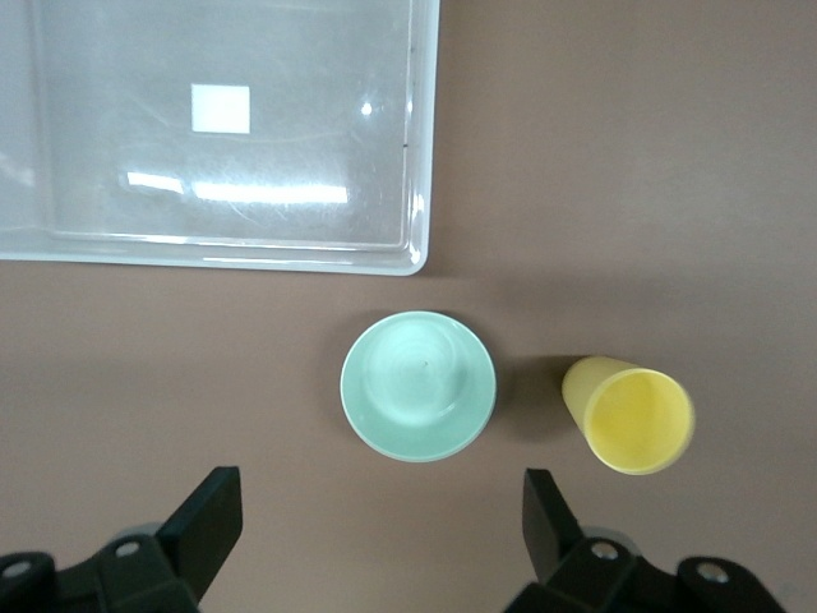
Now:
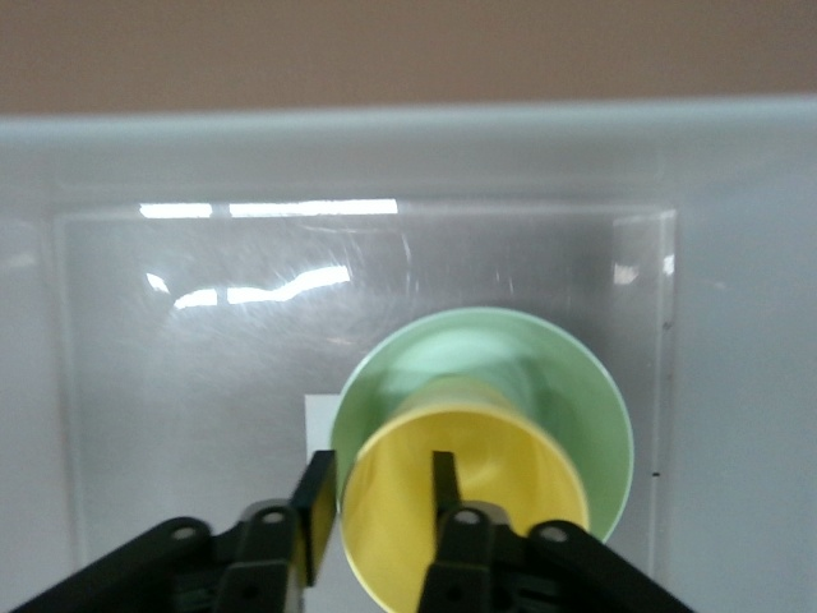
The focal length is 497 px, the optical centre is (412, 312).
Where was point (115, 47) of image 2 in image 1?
out of view
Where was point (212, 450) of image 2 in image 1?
[132, 117]
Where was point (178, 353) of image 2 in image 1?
[111, 51]
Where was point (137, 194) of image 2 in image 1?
out of view
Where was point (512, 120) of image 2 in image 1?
out of view
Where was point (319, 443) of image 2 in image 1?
[199, 116]
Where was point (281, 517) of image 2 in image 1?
on the gripper
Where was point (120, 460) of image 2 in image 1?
[74, 120]
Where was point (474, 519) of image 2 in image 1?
on the gripper
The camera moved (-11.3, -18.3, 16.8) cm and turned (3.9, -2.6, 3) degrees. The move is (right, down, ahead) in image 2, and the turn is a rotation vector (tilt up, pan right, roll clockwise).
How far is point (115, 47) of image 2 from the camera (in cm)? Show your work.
Same point in image 1: out of view, so can't triangulate
Depth ≈ 22.7 cm
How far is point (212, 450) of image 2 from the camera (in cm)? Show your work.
Same point in image 1: (132, 117)
Lens distortion: small
Corrected for the turn = (132, 117) rotated by (-3.9, 2.6, -3) degrees = (158, 173)
Parallax in y = 173 − 450 = -277 px
Pixels from centre = 173 − 312 = -139 px
Depth = (focal length × move down − pixels from centre × move ahead) ÷ parallax = (497 × (-18.3) − (-139) × 16.8) ÷ (-277) = (-9095.1 − (-2335.2)) ÷ (-277) = -6759.9 ÷ (-277) = 24.4 cm
